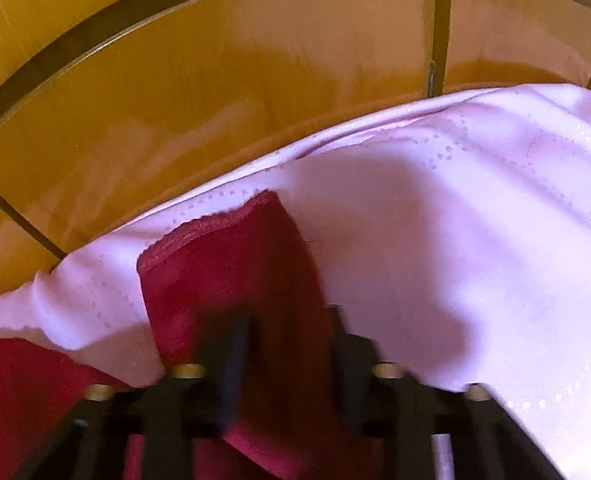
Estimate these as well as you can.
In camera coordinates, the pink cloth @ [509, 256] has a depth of 15.7 cm.
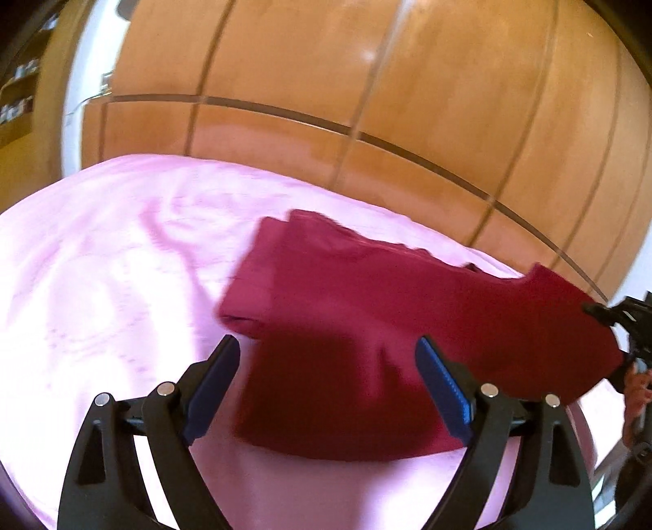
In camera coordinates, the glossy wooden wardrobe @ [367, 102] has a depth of 44.4 cm.
